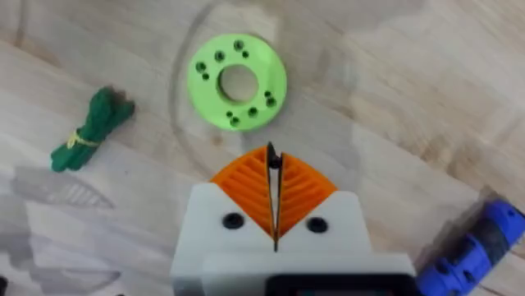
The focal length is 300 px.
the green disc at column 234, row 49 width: 0.09 m
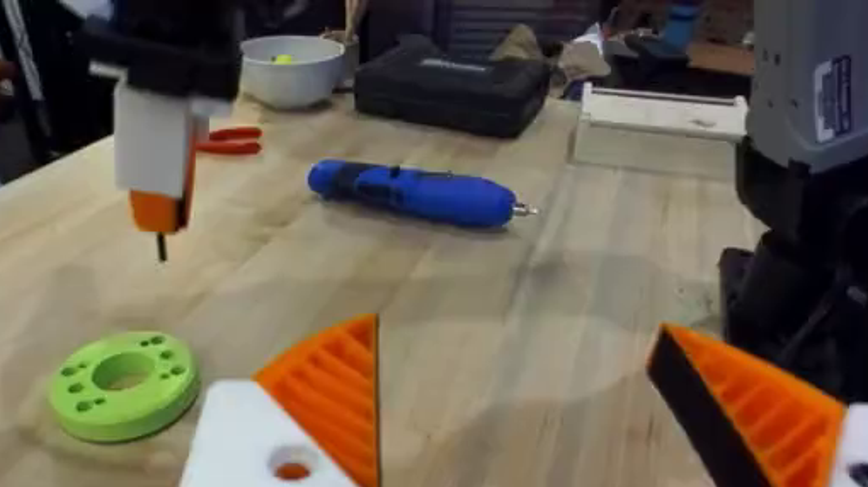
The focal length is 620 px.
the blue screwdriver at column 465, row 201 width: 0.04 m
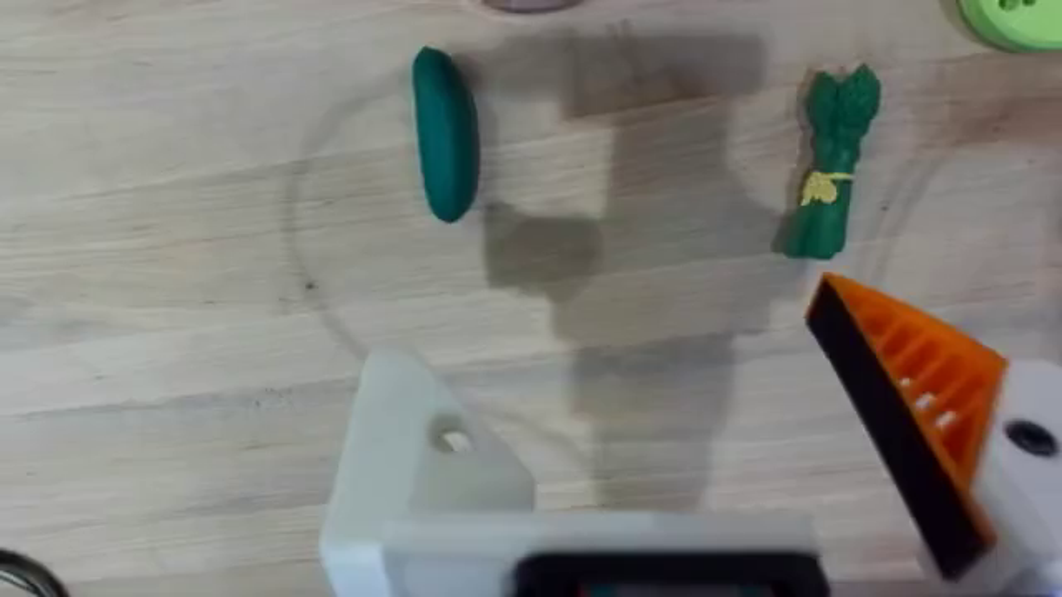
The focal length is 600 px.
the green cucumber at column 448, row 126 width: 0.03 m
